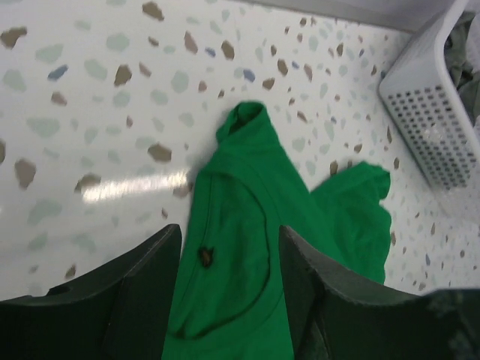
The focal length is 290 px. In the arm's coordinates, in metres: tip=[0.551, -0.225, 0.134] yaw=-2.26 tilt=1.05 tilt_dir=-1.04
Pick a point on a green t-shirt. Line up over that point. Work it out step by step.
Green t-shirt: pixel (255, 225)
Going straight down, the gripper lands at: (161, 223)
Gap right in the image: about 0.085 m
Gap up in the image: about -0.003 m
Image right, in the arm's axes = (cos(yaw), sin(yaw)) = (cos(-2.26), sin(-2.26)) = (-0.636, -0.772)
Image up, in the arm's axes = (-sin(yaw), cos(yaw)) = (0.772, -0.636)
Move = gap right * image right + gap up * image up = 0.085 * (-0.636, -0.772) + (-0.003) * (0.772, -0.636) = (-0.056, -0.064) m
New position = tip + move = (0.551, -0.225) + (-0.056, -0.064) = (0.495, -0.289) m
Distance to move = sqrt((-0.056)^2 + (-0.064)^2) = 0.085 m
Lined up before moving (within 0.02 m)? 0.085 >= 0.02, so no
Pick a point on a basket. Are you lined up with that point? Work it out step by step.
Basket: pixel (427, 127)
Going straight down, the gripper lands at: (161, 223)
Gap right in the image: about 0.339 m
Gap up in the image: about 0.124 m
Image right, in the arm's axes = (cos(yaw), sin(yaw)) = (cos(-2.26), sin(-2.26)) = (-0.636, -0.772)
Image up, in the arm's axes = (-sin(yaw), cos(yaw)) = (0.772, -0.636)
Move = gap right * image right + gap up * image up = 0.339 * (-0.636, -0.772) + 0.124 * (0.772, -0.636) = (-0.120, -0.341) m
New position = tip + move = (0.551, -0.225) + (-0.120, -0.341) = (0.431, -0.566) m
Distance to move = sqrt((-0.120)^2 + (-0.341)^2) = 0.361 m
Lined up (within 0.02 m)? 0.361 >= 0.02, so no
